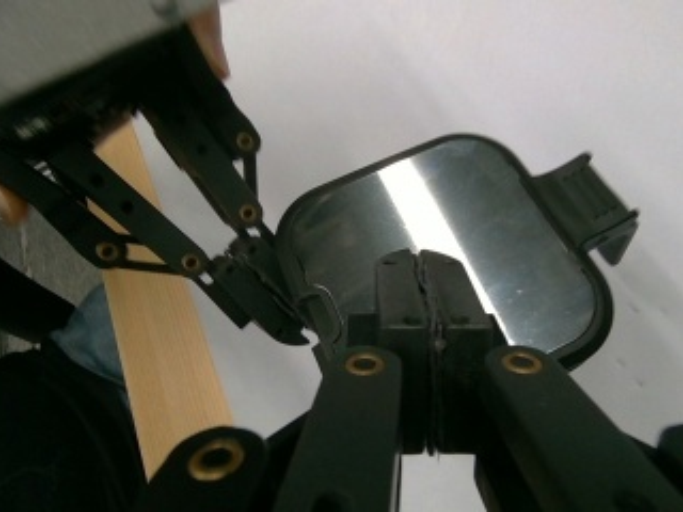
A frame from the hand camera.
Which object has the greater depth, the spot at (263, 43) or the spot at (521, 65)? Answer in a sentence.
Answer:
The spot at (263, 43) is more distant.
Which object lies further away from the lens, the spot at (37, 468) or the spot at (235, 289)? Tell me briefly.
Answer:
The spot at (37, 468).
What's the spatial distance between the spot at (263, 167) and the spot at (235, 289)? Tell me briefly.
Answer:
approx 5.4 inches
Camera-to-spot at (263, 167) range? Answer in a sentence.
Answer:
It's 10.7 inches away.
